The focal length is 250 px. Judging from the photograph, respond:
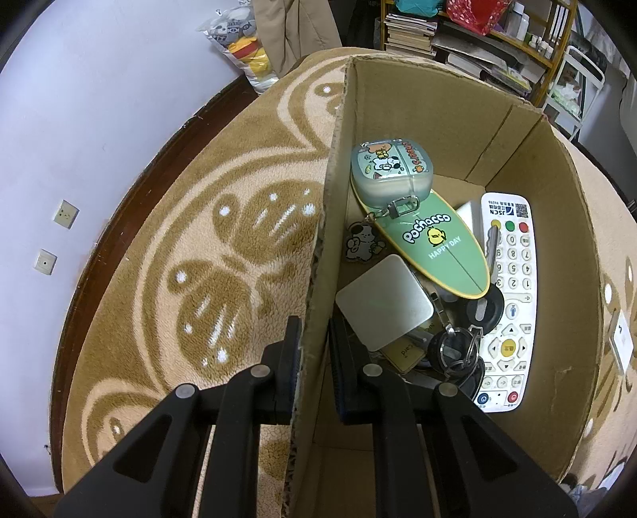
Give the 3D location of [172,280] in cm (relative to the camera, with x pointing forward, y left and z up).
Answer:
(20.9, 13.8, -1.9)

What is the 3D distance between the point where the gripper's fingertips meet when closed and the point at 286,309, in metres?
0.059

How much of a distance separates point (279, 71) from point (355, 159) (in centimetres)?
94.0

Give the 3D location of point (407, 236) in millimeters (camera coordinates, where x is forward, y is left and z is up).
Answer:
(145, -57, 15)

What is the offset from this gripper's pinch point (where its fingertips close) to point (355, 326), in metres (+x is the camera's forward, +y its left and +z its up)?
(0.016, -0.025, -0.006)

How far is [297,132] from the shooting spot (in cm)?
25.0

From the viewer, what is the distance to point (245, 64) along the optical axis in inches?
28.57

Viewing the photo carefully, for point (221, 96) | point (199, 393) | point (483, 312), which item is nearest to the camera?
point (199, 393)

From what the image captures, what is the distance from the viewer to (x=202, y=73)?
0.720 metres

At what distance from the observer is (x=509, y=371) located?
0.343 feet

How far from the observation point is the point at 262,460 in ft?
0.469

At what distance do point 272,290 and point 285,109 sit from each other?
232mm

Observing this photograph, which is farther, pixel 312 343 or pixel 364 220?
pixel 364 220

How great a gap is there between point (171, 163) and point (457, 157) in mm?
1059

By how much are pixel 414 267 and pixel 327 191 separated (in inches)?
3.30

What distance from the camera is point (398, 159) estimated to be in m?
0.151

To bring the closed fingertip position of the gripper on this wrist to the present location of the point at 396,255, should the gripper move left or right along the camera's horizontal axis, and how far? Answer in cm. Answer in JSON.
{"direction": "right", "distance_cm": 4.8}

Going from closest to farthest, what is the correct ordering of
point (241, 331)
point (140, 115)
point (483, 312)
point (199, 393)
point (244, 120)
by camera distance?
point (199, 393) → point (483, 312) → point (241, 331) → point (244, 120) → point (140, 115)

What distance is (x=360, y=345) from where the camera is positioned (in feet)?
0.304

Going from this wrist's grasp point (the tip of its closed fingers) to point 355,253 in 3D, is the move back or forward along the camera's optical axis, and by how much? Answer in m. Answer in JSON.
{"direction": "forward", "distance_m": 0.041}

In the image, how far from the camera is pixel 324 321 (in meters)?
0.106

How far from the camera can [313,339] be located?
0.082 meters

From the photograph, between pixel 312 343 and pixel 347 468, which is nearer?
pixel 312 343

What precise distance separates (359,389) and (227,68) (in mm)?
1218

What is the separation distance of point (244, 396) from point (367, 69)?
0.167 metres

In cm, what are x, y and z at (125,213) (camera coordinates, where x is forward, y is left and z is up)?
(77.0, 77.3, 19.0)

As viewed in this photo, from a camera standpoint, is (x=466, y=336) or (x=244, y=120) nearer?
(x=466, y=336)
